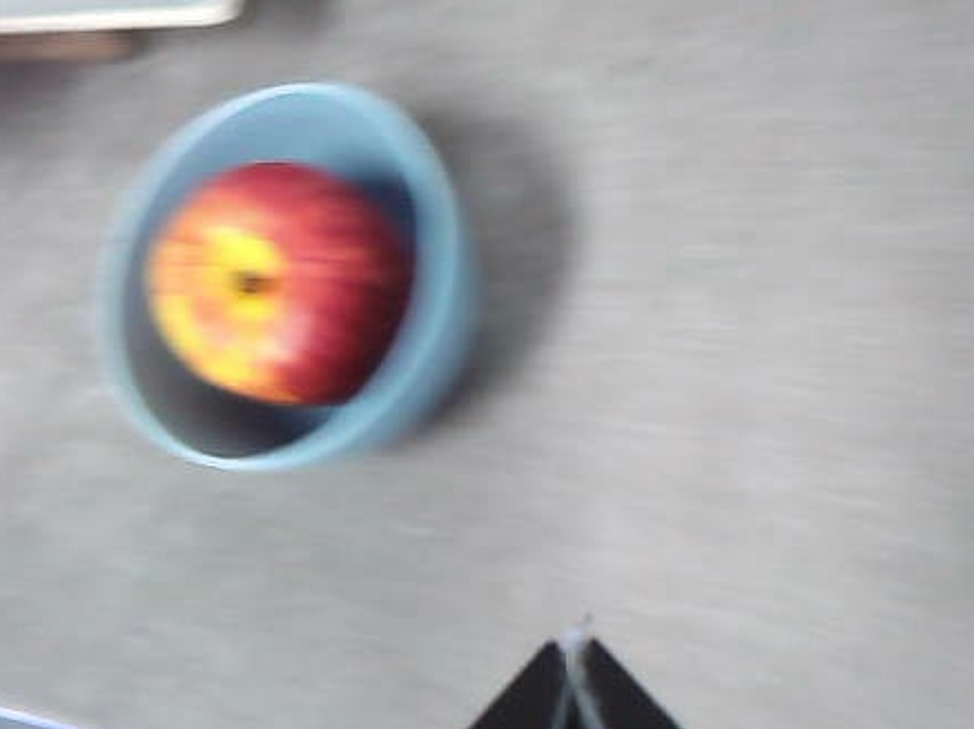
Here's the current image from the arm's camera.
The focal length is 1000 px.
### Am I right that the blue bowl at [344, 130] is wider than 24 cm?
no

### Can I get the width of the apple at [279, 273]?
8.0 cm

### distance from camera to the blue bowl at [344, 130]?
31.7 cm

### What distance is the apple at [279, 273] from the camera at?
28.9 cm

